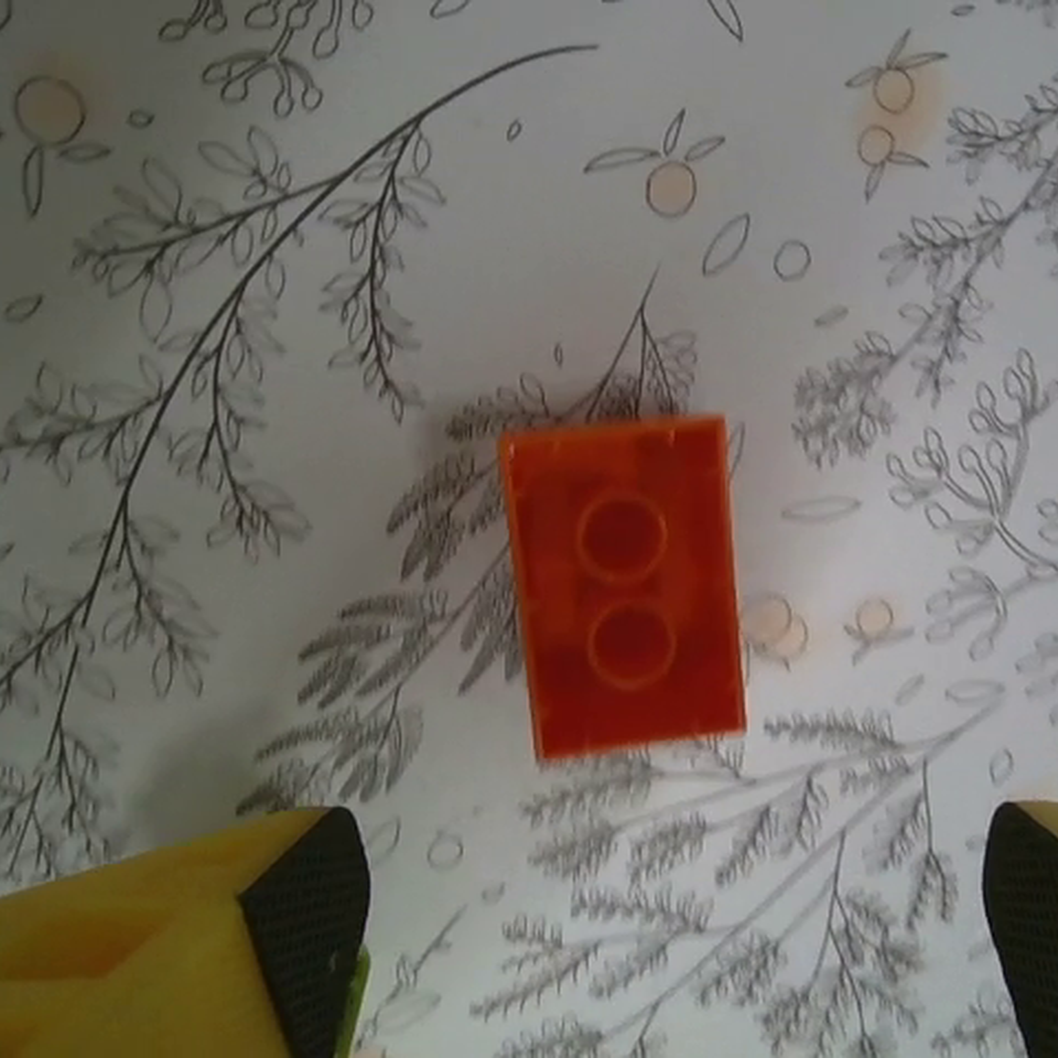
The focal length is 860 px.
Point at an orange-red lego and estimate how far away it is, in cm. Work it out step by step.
Location: (620, 585)
Edge pixels: (610, 423), (646, 743)
Span in the image = √((646 - 610)² + (743 - 423)²) = 322 px
Real span ≈ 4.7 cm
Distance from the camera = focal length · real span / span in the image = 860 · 4.7 / 322 = 12.6 cm
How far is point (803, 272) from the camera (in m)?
0.141
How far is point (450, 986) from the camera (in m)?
0.154
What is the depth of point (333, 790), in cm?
14.4
